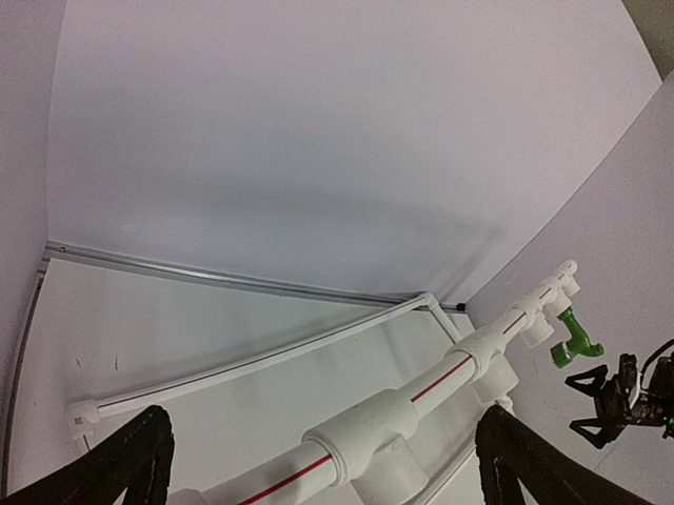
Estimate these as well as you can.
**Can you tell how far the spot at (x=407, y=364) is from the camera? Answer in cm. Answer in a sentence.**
From the viewpoint of this photo, the spot at (x=407, y=364) is 77.8 centimetres away.

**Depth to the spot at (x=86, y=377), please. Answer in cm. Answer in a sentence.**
The distance between the lens and the spot at (x=86, y=377) is 42.8 centimetres.

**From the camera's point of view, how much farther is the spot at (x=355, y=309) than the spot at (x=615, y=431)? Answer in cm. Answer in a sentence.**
Seen from the camera, the spot at (x=355, y=309) lies further off than the spot at (x=615, y=431) by about 46.0 centimetres.

